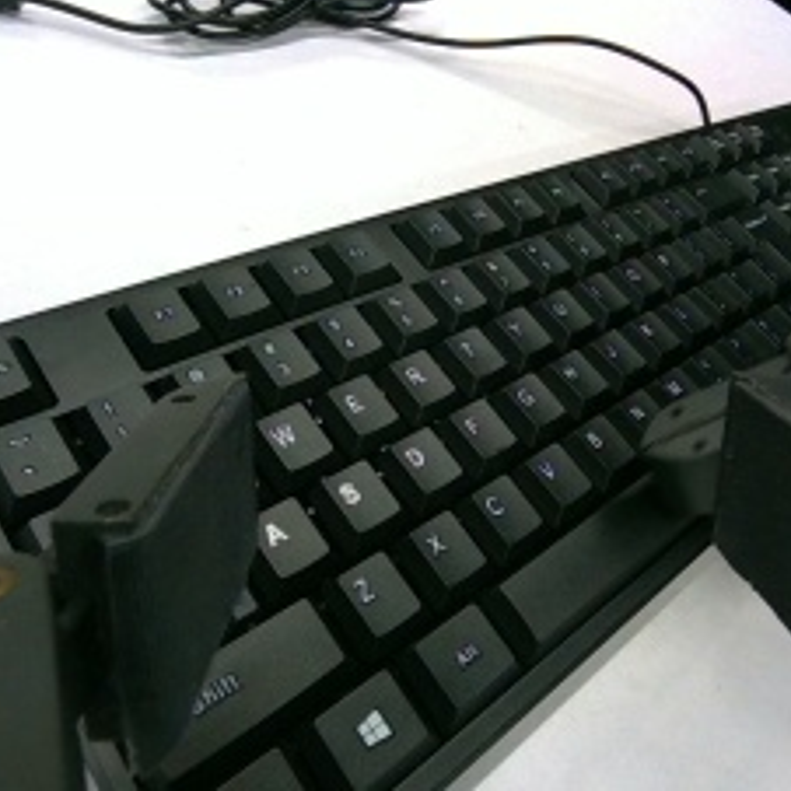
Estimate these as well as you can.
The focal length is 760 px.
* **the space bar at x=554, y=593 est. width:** 1.6 centimeters
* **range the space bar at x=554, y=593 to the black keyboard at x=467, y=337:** 7.0 centimeters
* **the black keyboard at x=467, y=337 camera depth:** 20.1 centimeters
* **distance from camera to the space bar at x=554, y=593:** 16.5 centimeters
